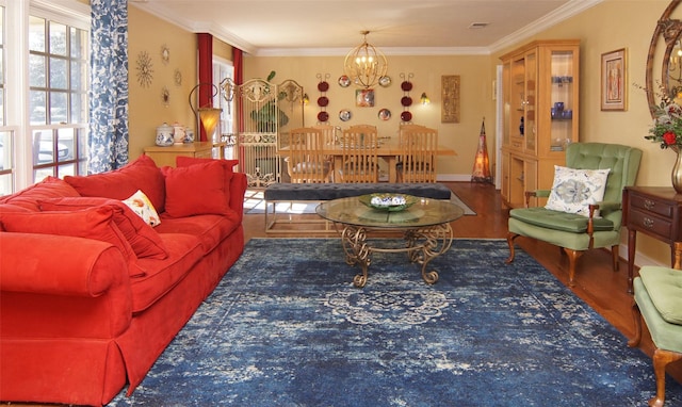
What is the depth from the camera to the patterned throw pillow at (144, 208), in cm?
395.7
